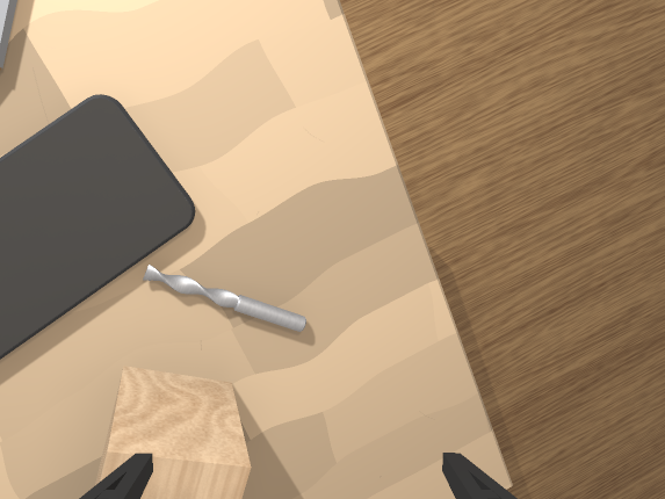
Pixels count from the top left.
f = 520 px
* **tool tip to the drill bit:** 14.8 cm
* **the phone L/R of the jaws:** left
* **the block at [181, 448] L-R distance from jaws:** 5.0 cm to the left
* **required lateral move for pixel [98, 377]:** left
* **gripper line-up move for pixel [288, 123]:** 0.5 cm to the left, 10.8 cm up
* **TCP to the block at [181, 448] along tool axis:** 8.3 cm
